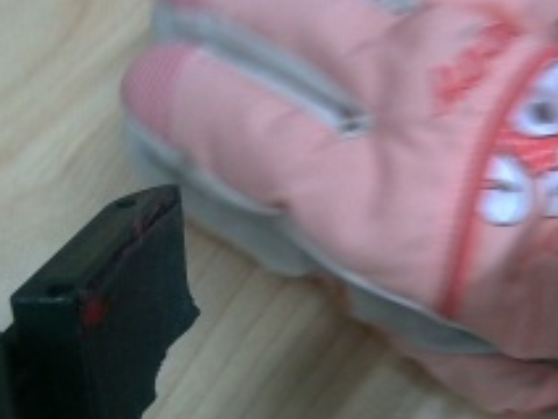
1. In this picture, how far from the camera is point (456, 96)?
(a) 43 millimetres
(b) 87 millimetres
(b)
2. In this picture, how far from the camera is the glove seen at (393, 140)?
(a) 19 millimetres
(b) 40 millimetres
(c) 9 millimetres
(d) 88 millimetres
(d)
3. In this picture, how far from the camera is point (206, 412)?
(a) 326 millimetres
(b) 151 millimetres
(b)
